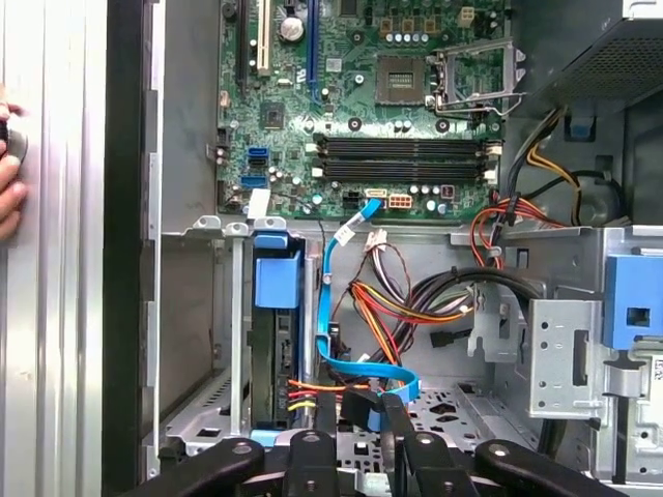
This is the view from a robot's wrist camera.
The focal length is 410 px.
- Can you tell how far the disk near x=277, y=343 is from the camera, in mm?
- 220 millimetres
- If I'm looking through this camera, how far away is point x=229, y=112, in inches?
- 13.9 inches
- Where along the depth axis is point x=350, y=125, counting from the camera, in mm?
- 349 millimetres
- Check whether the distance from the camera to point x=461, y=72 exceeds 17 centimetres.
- Yes
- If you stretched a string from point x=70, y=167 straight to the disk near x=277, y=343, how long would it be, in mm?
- 300 millimetres
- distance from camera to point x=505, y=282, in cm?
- 27.7 centimetres
